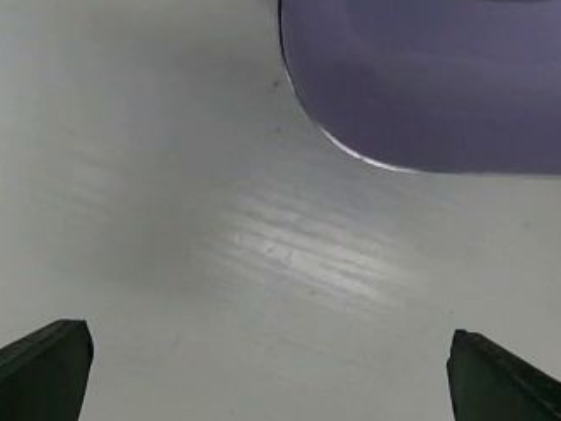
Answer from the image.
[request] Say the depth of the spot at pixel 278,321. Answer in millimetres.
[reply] That's 267 mm.
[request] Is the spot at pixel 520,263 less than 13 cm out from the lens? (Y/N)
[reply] N
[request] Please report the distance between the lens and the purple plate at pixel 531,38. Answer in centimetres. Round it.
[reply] Its depth is about 22 cm.
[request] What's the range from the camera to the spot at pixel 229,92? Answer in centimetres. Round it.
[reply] Its depth is about 22 cm.
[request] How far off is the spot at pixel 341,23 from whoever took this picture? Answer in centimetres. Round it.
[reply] That's 21 cm.
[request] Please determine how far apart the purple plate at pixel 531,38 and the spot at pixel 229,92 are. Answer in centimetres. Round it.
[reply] I'd say 10 cm.
